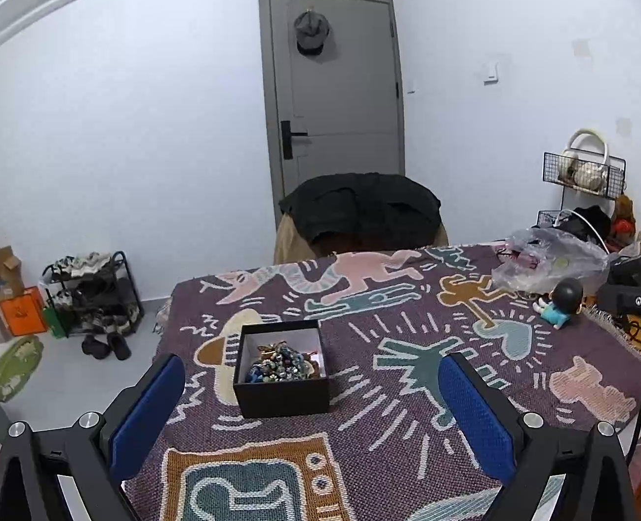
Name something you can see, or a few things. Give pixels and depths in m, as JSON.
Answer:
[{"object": "heaped jewelry", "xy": [280, 363], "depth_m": 0.358}, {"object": "patterned blanket", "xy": [406, 416], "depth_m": 0.307}]

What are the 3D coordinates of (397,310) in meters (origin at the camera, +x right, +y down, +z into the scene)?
(0.134, 0.086, 0.516)

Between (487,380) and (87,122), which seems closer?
(487,380)

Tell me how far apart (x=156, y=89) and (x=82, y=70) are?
1.899 ft

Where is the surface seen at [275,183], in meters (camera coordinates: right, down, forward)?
(-0.269, -0.461, 1.773)

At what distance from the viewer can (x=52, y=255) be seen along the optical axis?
151.0cm

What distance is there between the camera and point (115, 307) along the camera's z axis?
158.1 centimetres

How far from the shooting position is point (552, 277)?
1.480 feet

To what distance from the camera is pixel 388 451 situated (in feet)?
0.868

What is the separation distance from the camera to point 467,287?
567 millimetres

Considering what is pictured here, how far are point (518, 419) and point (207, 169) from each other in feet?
6.006

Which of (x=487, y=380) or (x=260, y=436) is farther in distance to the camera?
(x=487, y=380)

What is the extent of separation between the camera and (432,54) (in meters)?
1.305

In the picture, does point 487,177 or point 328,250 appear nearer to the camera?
point 328,250

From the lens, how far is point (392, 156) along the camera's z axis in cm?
189.4

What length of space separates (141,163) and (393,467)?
1871 millimetres

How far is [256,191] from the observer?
1.770 metres

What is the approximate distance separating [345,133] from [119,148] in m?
1.392
